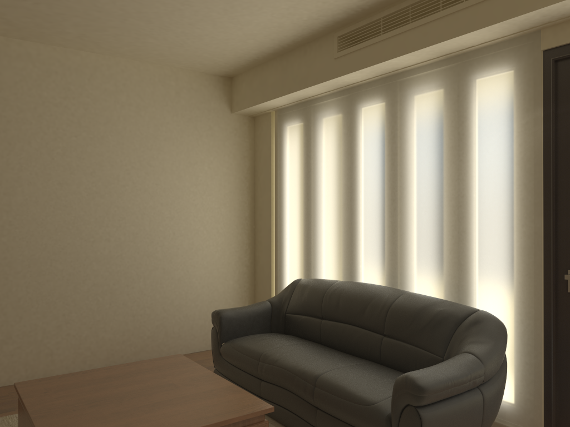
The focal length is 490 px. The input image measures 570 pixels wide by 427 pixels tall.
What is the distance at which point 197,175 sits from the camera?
529cm

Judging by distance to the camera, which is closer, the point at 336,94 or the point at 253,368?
the point at 253,368

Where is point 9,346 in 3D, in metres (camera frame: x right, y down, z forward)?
(-2.38, 1.15, 4.26)

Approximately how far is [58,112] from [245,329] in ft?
8.50

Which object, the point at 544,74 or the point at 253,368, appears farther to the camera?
the point at 253,368

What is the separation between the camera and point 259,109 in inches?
208

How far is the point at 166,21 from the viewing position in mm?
3912

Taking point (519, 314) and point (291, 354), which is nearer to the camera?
point (519, 314)

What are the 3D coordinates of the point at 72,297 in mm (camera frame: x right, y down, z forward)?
(-1963, 777, 4550)

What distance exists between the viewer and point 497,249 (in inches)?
127

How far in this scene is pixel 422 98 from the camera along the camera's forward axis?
3.71m

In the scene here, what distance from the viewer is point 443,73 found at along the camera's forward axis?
3555 millimetres

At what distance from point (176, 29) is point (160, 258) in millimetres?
2242

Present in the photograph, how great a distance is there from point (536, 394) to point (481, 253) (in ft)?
2.99

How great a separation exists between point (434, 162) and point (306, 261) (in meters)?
1.74

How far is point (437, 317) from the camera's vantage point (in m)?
3.17

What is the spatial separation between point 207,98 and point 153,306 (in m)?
2.27

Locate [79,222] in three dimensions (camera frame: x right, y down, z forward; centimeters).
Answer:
(-191, 8, 459)

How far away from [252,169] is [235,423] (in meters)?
3.59

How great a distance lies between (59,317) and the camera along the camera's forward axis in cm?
449

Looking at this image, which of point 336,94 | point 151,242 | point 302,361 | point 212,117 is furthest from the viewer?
point 212,117

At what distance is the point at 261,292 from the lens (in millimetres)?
5568

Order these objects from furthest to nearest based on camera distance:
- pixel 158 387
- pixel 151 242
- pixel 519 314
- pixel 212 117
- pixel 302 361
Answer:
pixel 212 117, pixel 151 242, pixel 302 361, pixel 519 314, pixel 158 387
